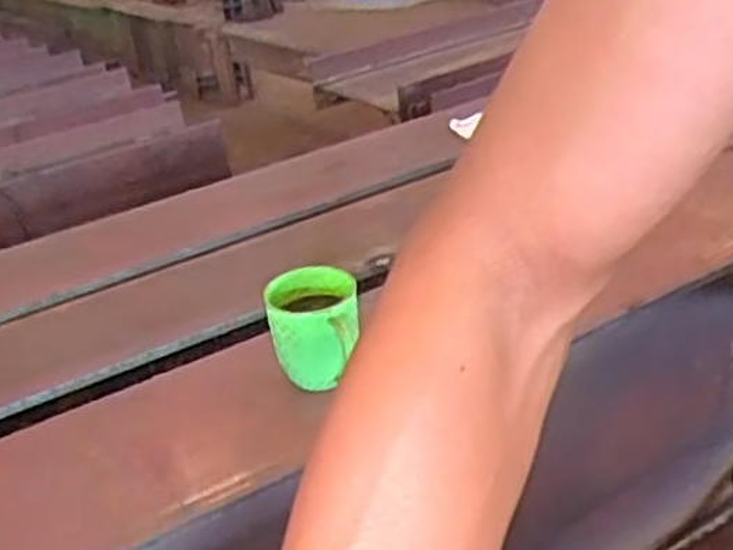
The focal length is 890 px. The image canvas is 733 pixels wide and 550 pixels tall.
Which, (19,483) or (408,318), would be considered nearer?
(408,318)

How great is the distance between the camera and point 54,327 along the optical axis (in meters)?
0.86

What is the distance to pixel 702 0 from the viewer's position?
200 millimetres

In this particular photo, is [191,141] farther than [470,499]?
Yes

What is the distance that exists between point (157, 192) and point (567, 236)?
2493 millimetres

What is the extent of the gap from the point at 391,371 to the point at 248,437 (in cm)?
45.7

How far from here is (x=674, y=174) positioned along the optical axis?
0.749 ft

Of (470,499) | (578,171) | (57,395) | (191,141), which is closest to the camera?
(578,171)

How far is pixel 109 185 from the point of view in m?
2.34

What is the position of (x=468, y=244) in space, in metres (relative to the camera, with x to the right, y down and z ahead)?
(0.029, -0.009, 0.258)

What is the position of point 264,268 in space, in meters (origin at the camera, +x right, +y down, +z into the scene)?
(-0.111, -0.007, 0.965)

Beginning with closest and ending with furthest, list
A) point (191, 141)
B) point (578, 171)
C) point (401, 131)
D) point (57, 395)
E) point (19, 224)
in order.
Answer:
point (578, 171), point (57, 395), point (401, 131), point (19, 224), point (191, 141)

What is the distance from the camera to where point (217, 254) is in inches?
39.25

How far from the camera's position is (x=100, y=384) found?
0.77 m

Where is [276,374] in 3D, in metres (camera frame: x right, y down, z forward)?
(-0.077, 0.086, 0.765)

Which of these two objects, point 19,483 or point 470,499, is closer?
point 470,499

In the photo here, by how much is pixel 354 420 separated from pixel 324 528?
1.26 inches

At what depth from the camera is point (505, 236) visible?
0.25 m

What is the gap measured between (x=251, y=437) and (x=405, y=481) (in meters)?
0.46

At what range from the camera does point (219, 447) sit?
685mm

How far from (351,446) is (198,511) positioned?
1.326 feet

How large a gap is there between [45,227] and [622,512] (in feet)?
5.56

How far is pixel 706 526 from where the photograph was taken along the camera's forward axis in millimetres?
1248
